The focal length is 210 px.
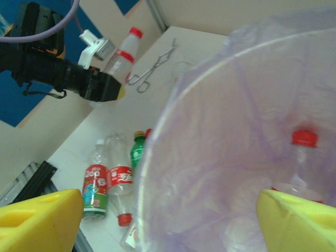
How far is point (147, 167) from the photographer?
173 mm

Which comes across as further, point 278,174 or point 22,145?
point 22,145

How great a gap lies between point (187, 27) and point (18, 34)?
59.8cm

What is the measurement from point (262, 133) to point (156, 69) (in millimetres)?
497

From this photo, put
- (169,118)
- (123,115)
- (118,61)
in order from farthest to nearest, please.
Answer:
1. (123,115)
2. (118,61)
3. (169,118)

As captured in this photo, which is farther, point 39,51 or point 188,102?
point 39,51

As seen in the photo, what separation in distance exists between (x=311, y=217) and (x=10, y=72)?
72.4 cm

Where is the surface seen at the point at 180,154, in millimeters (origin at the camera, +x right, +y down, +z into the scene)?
(15, 31, 226)

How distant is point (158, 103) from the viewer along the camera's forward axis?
24.61 inches

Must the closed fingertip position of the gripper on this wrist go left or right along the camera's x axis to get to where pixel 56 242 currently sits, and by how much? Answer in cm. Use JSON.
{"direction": "left", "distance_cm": 4.2}

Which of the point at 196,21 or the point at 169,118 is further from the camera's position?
the point at 196,21

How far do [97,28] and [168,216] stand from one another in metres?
0.688

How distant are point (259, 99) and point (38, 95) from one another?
0.658 metres

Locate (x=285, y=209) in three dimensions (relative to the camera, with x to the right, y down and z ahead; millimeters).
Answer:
(42, 30, 73)

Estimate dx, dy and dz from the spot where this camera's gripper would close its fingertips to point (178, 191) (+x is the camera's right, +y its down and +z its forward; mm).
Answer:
(11, 36, 125)

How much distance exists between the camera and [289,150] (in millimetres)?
296

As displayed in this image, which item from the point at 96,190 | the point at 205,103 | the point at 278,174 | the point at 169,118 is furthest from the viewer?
the point at 96,190

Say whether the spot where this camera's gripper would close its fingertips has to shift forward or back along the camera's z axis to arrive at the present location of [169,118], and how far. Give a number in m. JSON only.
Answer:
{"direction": "forward", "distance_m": 0.100}

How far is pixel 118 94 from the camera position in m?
0.445

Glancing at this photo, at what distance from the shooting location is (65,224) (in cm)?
8.1

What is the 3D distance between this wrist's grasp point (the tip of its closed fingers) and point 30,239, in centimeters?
5.3

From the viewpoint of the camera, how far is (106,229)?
481 mm

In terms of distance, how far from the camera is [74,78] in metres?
0.384

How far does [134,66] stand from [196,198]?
0.624 m

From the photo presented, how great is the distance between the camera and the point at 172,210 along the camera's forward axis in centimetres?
19.9

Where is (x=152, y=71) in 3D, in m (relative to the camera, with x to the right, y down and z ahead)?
(-0.050, -0.188, 0.714)

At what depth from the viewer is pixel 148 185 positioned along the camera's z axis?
0.171 meters
